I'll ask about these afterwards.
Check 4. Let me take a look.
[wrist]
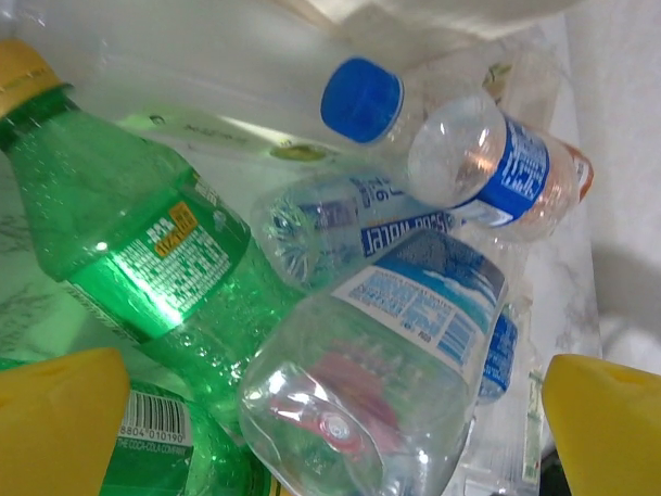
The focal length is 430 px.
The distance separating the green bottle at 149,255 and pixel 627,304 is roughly 28.4 in.
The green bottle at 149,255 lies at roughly 5.0 in from the camera.
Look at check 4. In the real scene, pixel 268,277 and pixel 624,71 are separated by 28.9 in, point to point.
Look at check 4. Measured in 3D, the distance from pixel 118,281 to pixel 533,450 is 11.6 in.
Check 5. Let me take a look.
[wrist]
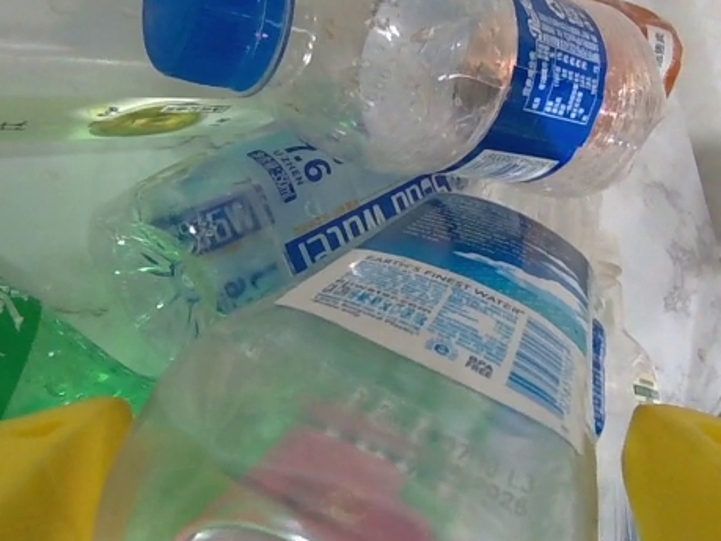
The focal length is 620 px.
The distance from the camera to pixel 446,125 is 5.4 in.
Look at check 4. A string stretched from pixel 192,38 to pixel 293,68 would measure 2.1 in.
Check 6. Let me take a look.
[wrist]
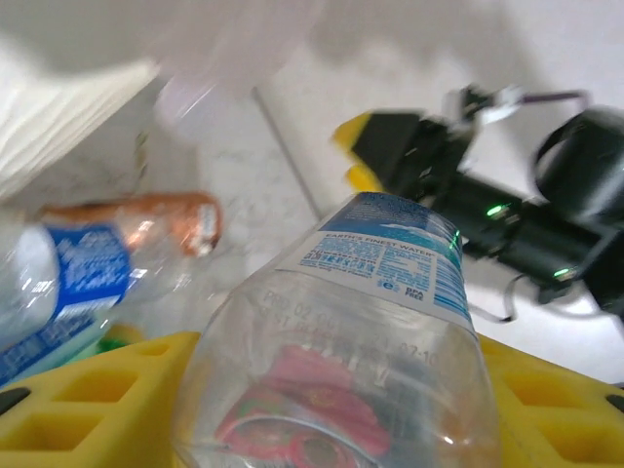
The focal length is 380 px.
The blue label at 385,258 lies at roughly 3.4 in from the camera.
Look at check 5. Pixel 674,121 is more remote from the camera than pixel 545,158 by 15.8 in.
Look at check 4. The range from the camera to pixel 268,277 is 6.4 in.
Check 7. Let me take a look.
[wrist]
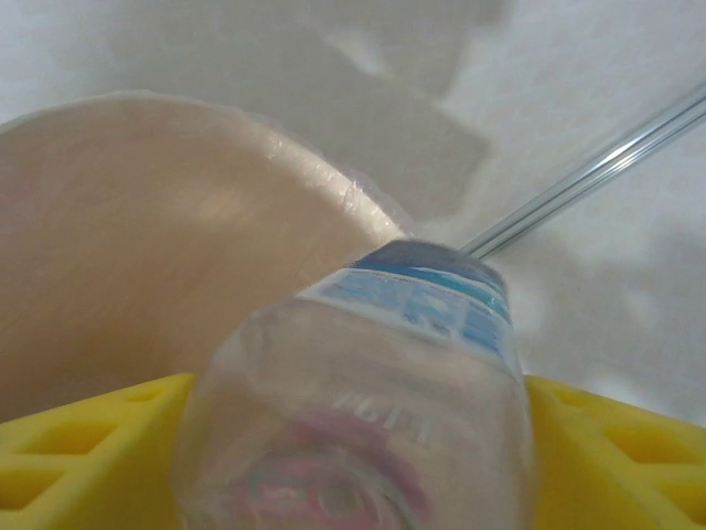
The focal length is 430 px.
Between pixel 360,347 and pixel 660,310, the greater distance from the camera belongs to pixel 660,310.
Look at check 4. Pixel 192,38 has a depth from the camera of 6.0 in.
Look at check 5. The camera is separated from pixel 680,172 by 22.0 in.
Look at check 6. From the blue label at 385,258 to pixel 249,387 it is 1.6 in.
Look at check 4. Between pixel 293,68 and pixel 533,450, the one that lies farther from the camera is pixel 533,450.
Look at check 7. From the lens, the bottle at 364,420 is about 2.7 in away.
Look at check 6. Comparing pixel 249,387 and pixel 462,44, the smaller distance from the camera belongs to pixel 249,387.
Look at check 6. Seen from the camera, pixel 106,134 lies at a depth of 16.2 in.
